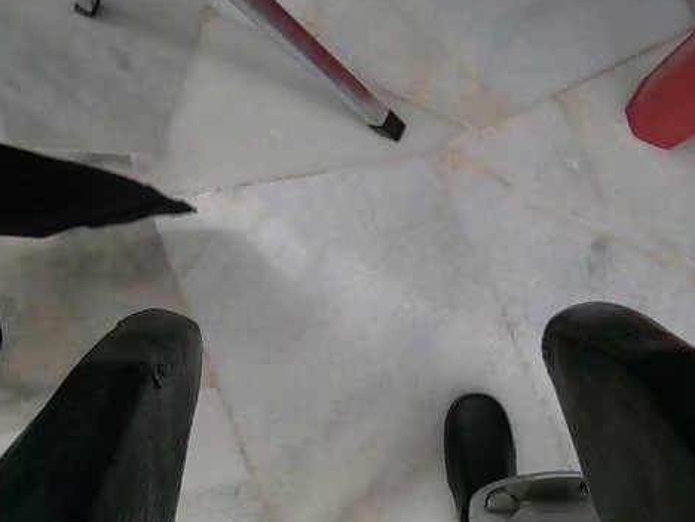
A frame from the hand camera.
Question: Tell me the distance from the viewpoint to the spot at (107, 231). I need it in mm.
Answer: 700 mm

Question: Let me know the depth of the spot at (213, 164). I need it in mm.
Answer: 696 mm

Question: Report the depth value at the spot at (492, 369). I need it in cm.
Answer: 62.9 cm

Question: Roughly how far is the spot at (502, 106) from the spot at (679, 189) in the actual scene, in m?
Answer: 0.200 m

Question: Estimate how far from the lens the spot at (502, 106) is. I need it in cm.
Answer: 66.6 cm

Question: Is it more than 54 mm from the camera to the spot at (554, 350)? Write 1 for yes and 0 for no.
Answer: 1

